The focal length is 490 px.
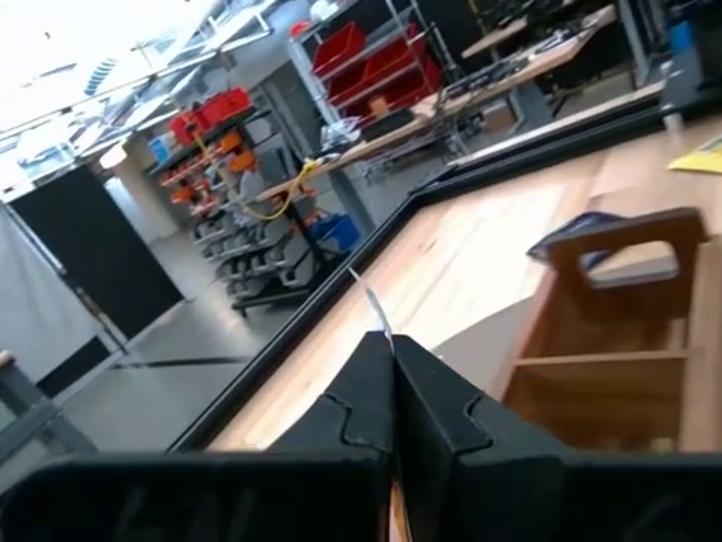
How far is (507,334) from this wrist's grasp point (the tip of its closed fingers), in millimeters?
229

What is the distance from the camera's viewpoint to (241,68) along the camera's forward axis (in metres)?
4.81

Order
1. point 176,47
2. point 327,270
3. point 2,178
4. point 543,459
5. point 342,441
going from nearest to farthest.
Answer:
point 543,459, point 342,441, point 327,270, point 2,178, point 176,47

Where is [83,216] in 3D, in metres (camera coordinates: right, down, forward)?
(-2.397, -0.473, 4.106)

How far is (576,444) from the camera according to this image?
210 millimetres

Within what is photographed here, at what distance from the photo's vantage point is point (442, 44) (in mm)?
4335

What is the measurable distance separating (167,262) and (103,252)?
1.849ft

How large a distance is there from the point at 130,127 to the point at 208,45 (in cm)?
112.7

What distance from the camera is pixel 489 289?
1.270 feet

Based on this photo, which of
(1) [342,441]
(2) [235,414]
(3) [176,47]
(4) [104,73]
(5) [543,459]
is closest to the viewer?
(5) [543,459]

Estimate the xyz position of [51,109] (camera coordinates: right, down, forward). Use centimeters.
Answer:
(-272.1, -142.1, 417.1)

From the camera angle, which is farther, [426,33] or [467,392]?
[426,33]

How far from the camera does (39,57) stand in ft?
13.42

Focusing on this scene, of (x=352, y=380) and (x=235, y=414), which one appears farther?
(x=235, y=414)

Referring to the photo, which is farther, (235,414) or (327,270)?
(327,270)

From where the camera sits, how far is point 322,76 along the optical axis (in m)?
4.83

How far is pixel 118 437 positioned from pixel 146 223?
2240 mm

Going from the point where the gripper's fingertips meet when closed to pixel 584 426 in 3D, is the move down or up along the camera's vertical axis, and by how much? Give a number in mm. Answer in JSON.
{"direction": "down", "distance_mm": 46}

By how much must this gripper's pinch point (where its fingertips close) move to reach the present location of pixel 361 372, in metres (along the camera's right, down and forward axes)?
(-0.006, -0.003, -0.026)

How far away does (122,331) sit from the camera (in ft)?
13.54

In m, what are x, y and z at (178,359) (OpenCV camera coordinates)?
(-1.345, 0.648, 3.524)

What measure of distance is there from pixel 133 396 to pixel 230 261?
1.16 metres

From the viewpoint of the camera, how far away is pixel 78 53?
4.28m

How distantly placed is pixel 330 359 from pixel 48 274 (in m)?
4.29

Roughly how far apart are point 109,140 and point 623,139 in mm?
4841

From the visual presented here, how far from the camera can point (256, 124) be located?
113.42 inches

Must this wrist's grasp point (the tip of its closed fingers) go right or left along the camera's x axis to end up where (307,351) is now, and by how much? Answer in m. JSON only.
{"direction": "left", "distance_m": 0.058}
